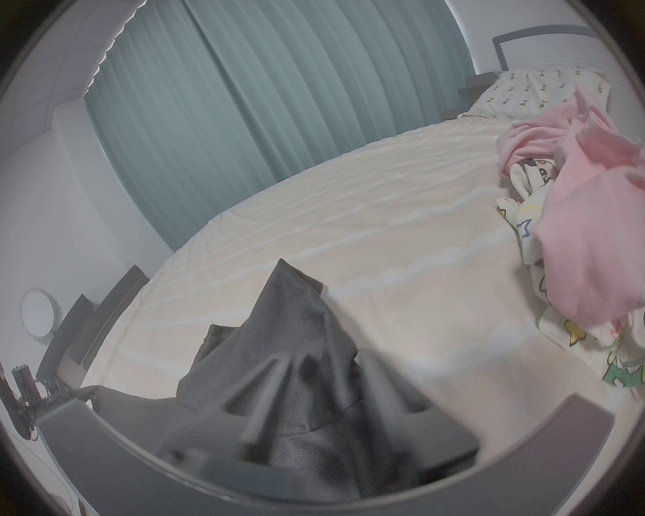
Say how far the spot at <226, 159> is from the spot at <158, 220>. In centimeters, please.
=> 125.8 centimeters
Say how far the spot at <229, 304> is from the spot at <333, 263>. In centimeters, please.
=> 14.3 centimeters
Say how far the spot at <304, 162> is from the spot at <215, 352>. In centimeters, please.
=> 127.9 centimeters
